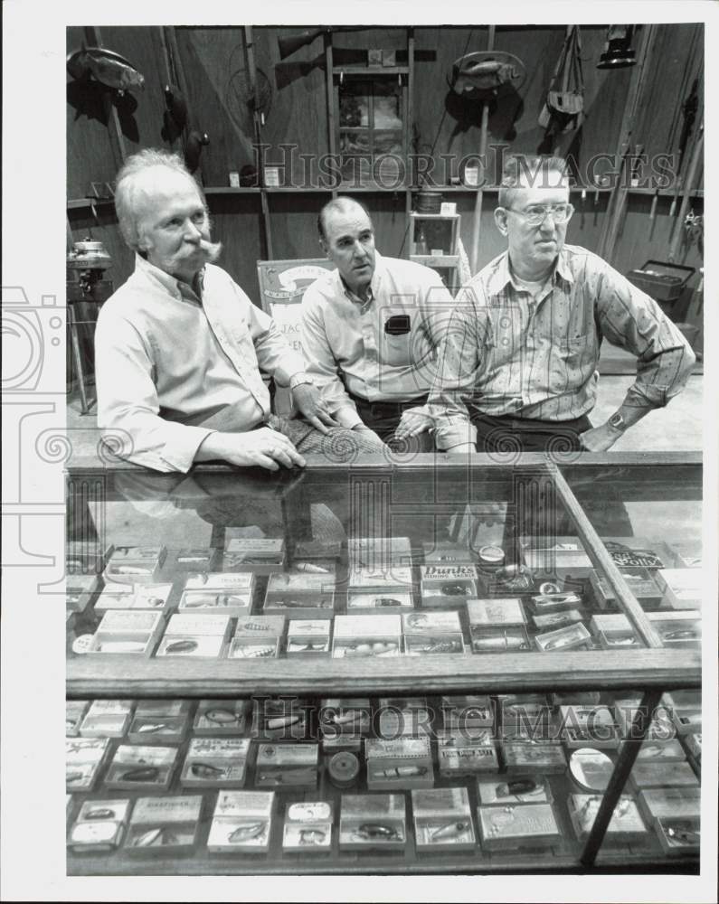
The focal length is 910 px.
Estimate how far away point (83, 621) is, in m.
1.454
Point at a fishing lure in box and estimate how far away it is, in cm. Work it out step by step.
Position in the image: (164, 825)
Edge pixels: (125, 842), (201, 809)
Span in the image = sqrt((201 - 125)^2 + (842 - 809)^2) = 83 px
True span ≈ 12.5 cm
Depth = focal length * true span / span in the image = 910 * 12.5 / 83 = 137.0 cm
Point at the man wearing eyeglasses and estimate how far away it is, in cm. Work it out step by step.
Position in the image: (546, 333)
Edge pixels: (538, 449), (560, 159)
Span in the image = sqrt((560 - 538)^2 + (449 - 159)^2) = 291 px
True span ≈ 65.2 cm
Depth = focal length * true span / span in the image = 910 * 65.2 / 291 = 203.9 cm
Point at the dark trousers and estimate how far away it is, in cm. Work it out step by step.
Position in the image: (527, 434)
Edge pixels: (477, 433), (588, 429)
Span in the image = sqrt((588 - 477)^2 + (433 - 429)^2) = 111 px
True span ≈ 25.3 cm
Depth = focal length * true span / span in the image = 910 * 25.3 / 111 = 207.4 cm
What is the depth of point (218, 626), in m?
1.444
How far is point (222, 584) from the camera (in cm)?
154.6
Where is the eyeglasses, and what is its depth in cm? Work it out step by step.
Position in the image: (543, 211)
Edge pixels: (507, 209), (573, 211)
Span in the image = sqrt((573 - 507)^2 + (211 - 209)^2) = 66 px
True span ≈ 14.0 cm
Depth = focal length * true span / span in the image = 910 * 14.0 / 66 = 193.0 cm
